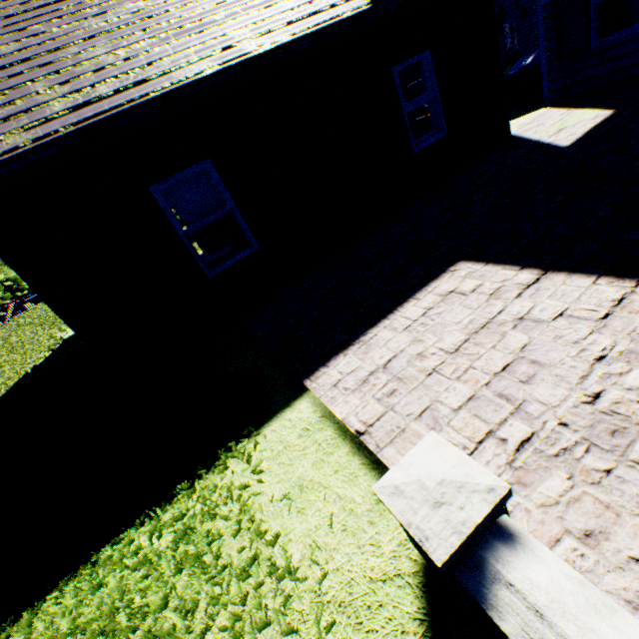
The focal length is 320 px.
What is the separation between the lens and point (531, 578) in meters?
1.21

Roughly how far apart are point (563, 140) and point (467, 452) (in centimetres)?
685

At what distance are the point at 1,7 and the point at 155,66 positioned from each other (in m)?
3.92

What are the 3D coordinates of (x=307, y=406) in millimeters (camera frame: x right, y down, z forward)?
(-125, 874, 3197)

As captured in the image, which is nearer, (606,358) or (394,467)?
(394,467)

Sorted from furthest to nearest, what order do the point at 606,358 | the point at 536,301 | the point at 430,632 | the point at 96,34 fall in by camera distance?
the point at 96,34
the point at 536,301
the point at 606,358
the point at 430,632

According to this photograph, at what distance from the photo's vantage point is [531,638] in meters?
1.13

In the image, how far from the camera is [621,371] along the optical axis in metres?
2.06

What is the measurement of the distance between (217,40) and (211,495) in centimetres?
632

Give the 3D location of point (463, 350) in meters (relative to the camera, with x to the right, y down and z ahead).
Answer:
(1.25, 0.27, 2.78)

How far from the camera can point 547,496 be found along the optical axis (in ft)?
5.55

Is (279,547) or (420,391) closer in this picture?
(279,547)

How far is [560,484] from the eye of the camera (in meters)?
1.71

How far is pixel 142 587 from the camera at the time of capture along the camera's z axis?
237 cm

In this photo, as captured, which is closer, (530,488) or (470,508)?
(470,508)

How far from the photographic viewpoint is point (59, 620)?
95.6 inches

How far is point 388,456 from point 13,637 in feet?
10.6

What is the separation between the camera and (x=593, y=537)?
1490mm

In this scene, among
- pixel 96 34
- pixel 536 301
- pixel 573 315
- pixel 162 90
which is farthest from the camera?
pixel 96 34

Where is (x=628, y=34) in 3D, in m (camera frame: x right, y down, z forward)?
(6.53, -6.03, 6.75)

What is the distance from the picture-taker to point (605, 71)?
734 cm

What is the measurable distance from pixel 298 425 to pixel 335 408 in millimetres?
452

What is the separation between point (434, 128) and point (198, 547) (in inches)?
437
